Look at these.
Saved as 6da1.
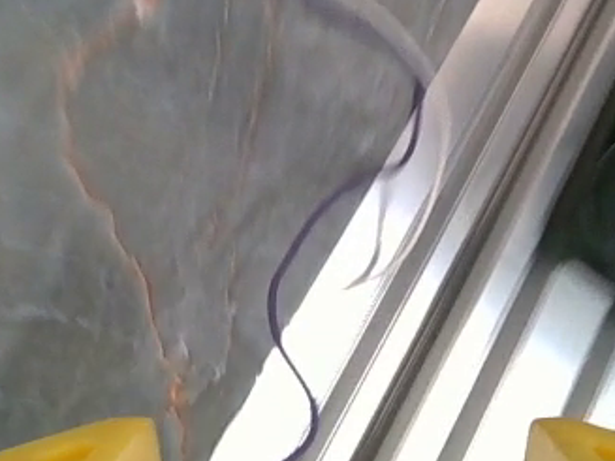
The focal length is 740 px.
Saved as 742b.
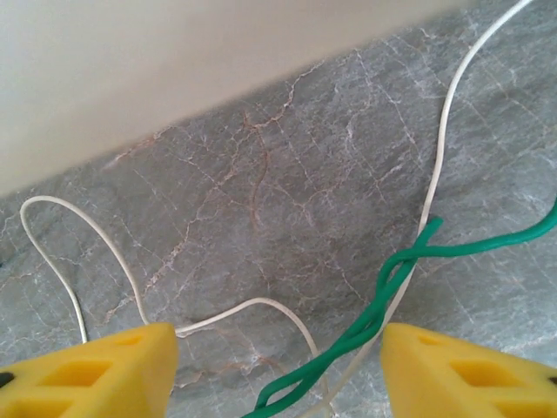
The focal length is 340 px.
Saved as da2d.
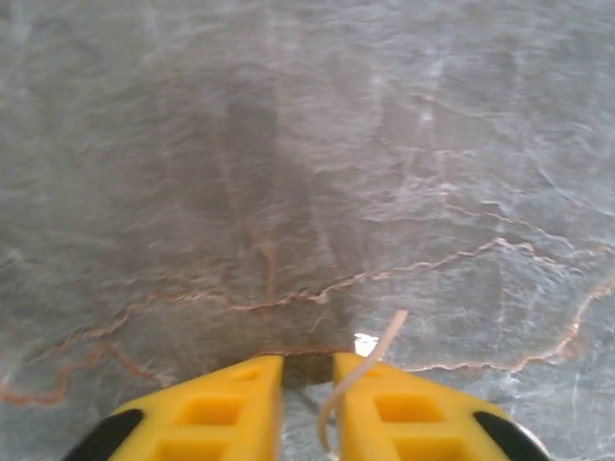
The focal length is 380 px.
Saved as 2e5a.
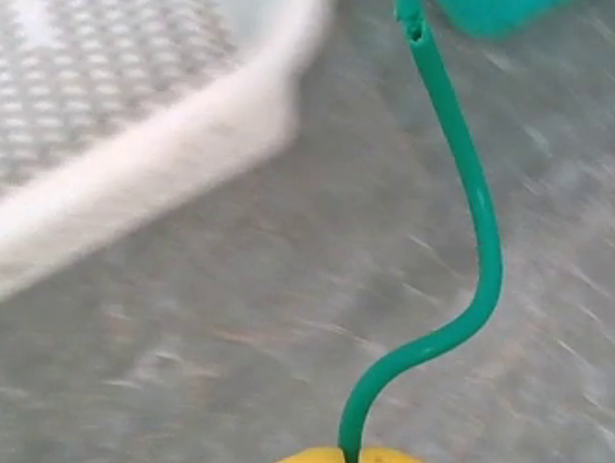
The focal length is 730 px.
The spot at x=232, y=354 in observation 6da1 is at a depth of 0.182 m.
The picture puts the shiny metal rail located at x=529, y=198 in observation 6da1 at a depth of 0.210 m.
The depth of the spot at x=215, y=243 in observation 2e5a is 0.311 m.
